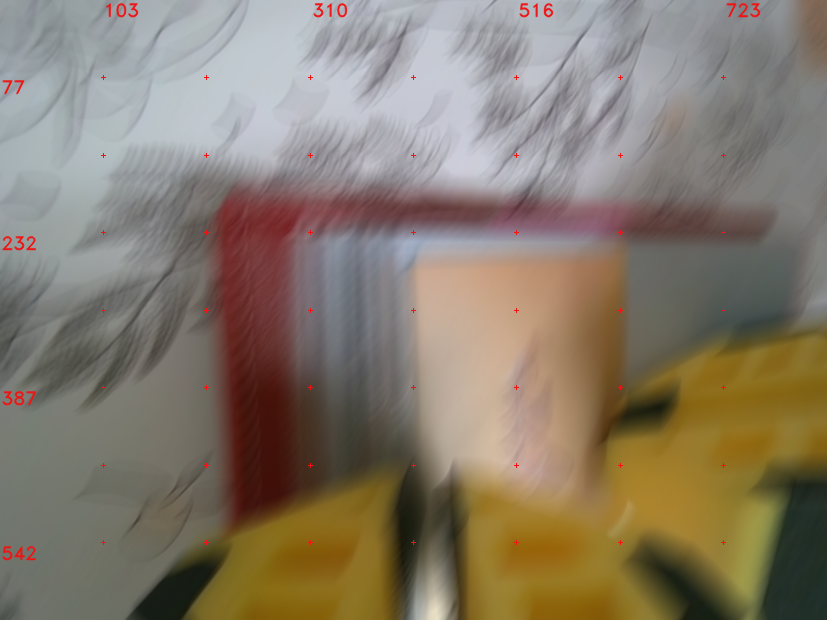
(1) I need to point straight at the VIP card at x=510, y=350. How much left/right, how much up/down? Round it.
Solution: right by 2 cm and up by 2 cm
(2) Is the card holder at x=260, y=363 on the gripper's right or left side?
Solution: left
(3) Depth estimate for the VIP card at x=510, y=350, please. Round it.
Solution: roughly 10 cm
